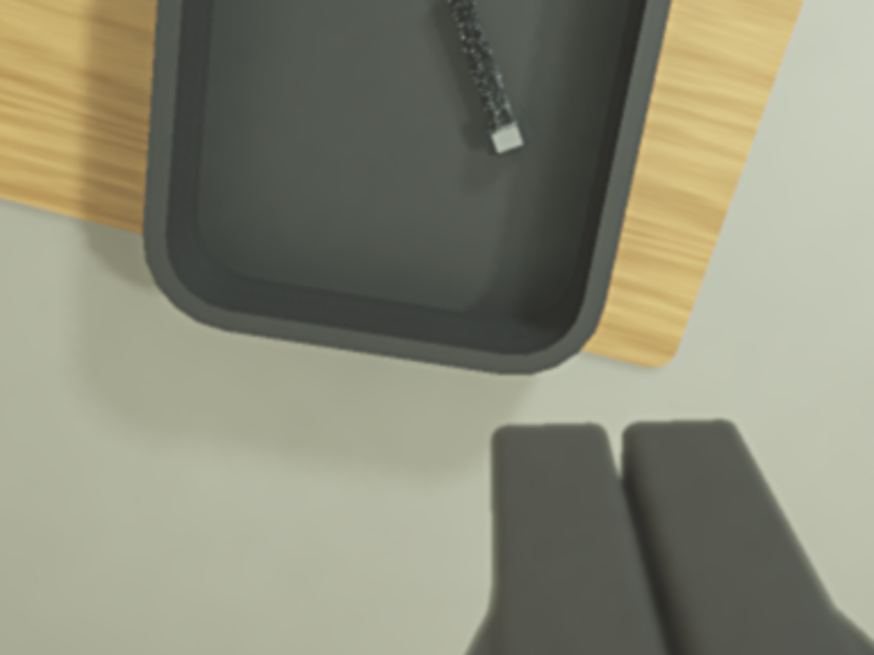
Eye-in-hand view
**Let me know the depth of the tray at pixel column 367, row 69. Give it in inches.**
14.4

**whats the distance gripper tips -> the bolt
Give it in inches.**
11.1

**To get my fingers lined up with the tray, which way and how far do I move sideways? Give it in inches. Count right as positive.**
-2.2

**Exercise: find the lateral displacement from the fingertips to point column 708, row 301. Give it in inches. Use signs: + is right.**
3.0

